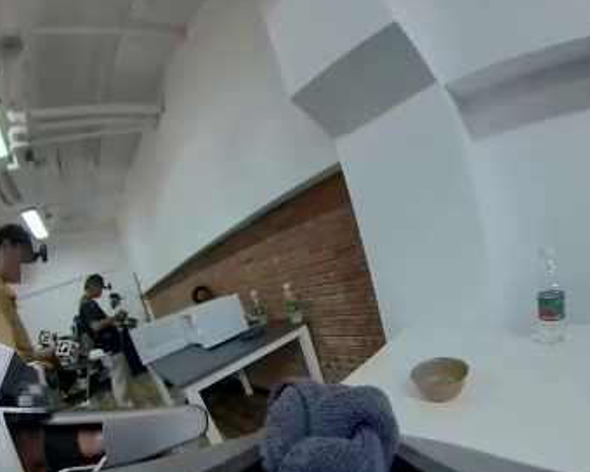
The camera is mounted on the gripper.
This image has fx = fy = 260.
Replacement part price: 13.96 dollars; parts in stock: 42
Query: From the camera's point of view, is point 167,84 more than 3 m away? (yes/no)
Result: no
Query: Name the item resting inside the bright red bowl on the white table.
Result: The bowl on the white table is brown, not bright red, and no distinct item can be made out inside it.
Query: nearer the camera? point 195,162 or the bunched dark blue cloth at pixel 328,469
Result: bunched dark blue cloth at pixel 328,469
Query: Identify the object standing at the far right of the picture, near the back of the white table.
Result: It is a clear plastic bottle with a green and red label.
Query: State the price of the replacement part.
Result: The replacement part costs 13.96 dollars.
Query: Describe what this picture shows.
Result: A tilted wide-angle view of a room with white walls and a section of brick, showing tables with bottles and a bowl, a bunched dark cloth in the foreground, and people standing on the left.
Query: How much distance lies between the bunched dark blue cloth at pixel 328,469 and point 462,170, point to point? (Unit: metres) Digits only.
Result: 0.78
